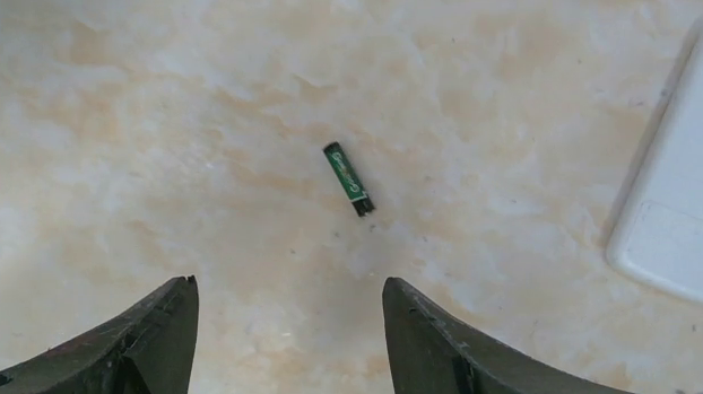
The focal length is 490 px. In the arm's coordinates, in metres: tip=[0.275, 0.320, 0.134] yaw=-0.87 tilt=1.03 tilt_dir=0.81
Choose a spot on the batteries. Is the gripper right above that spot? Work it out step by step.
Batteries: pixel (348, 178)
Going straight down, the gripper lands at: (328, 290)
Error right in the image: about 0.012 m
Error up in the image: about 0.059 m
Image right, in the arm's axes = (cos(yaw), sin(yaw)) = (cos(-0.87), sin(-0.87)) = (0.645, -0.764)
Image up, in the arm's axes = (-sin(yaw), cos(yaw)) = (0.764, 0.645)
Move = error right * image right + error up * image up = 0.012 * (0.645, -0.764) + 0.059 * (0.764, 0.645) = (0.053, 0.029) m
New position = tip + move = (0.275, 0.320) + (0.053, 0.029) = (0.328, 0.349) m
Length of the move = sqrt(0.053^2 + 0.029^2) = 0.060 m
Lined up (within 0.02 m)? 0.060 >= 0.02, so no
